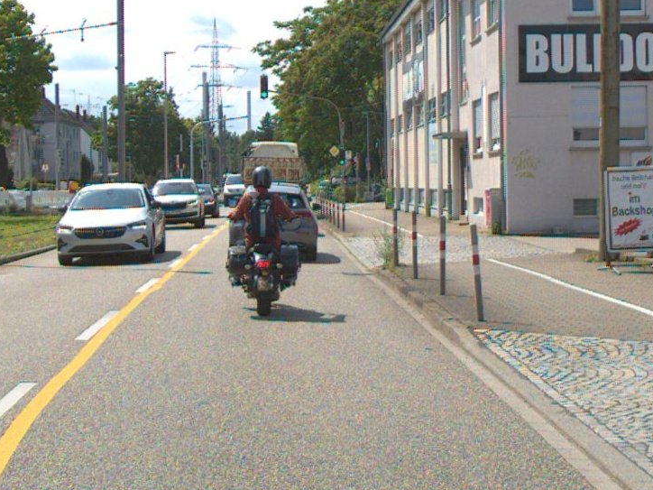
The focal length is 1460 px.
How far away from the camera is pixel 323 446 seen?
8.29 m

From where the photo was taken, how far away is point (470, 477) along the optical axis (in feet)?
24.4

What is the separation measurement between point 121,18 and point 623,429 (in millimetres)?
50295

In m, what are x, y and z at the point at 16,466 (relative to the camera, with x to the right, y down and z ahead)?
(-1.61, 1.09, 7.56)

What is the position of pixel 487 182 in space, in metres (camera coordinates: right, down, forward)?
(4.53, -1.67, 41.22)

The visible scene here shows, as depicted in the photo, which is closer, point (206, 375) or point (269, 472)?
point (269, 472)

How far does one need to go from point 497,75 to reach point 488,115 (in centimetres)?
207

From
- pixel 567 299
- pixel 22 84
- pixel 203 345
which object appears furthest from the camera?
pixel 22 84

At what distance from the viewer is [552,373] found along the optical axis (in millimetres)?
11289

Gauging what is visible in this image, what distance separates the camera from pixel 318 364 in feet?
39.1

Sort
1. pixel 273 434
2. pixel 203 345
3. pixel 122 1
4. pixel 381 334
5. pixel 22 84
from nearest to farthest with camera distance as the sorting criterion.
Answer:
pixel 273 434, pixel 203 345, pixel 381 334, pixel 122 1, pixel 22 84

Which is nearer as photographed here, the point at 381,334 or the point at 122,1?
the point at 381,334

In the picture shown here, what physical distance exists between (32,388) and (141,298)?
7904mm

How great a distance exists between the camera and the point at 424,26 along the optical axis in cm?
5577

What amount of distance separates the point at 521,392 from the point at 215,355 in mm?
2967

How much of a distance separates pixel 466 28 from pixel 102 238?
65.4ft

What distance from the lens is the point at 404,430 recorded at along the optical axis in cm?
890

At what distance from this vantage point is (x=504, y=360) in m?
12.3

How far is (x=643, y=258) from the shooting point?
23704 millimetres

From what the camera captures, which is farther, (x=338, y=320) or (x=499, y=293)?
(x=499, y=293)

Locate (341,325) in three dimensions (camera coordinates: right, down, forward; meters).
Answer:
(0.15, 0.80, 15.31)

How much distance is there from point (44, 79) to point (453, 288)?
60087mm

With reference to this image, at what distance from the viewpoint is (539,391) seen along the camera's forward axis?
10529 millimetres
